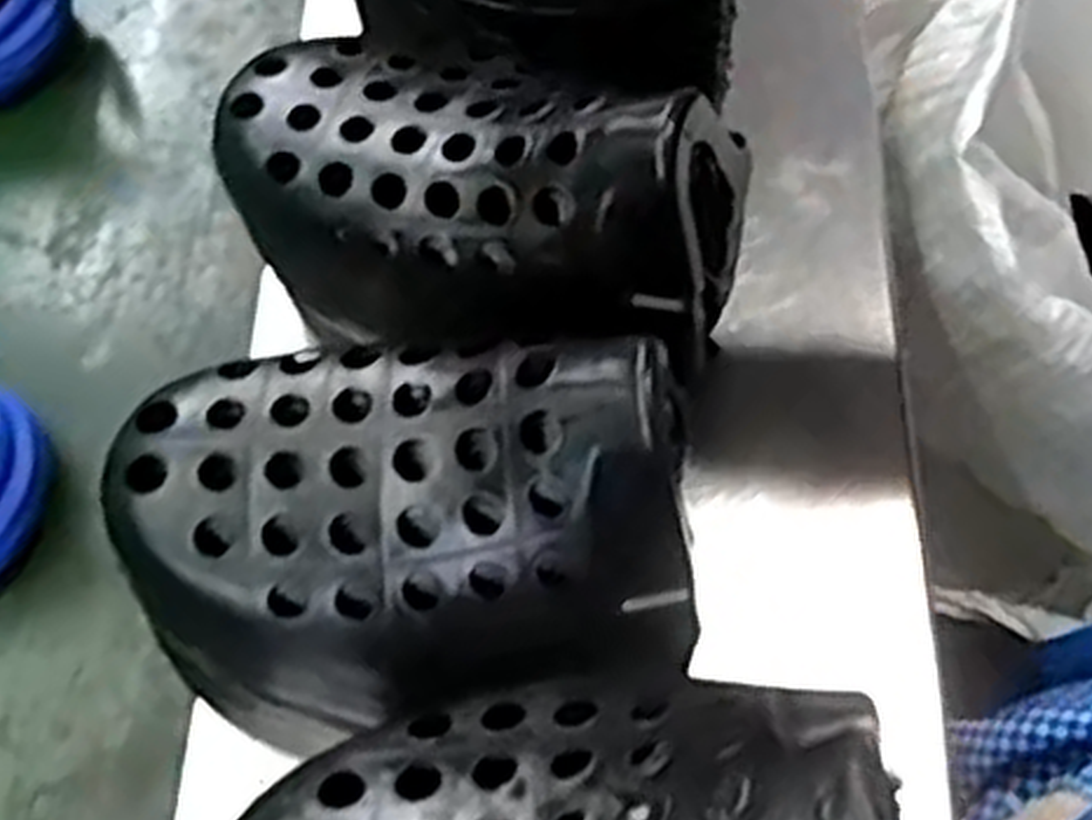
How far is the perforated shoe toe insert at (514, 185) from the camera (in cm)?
39.5
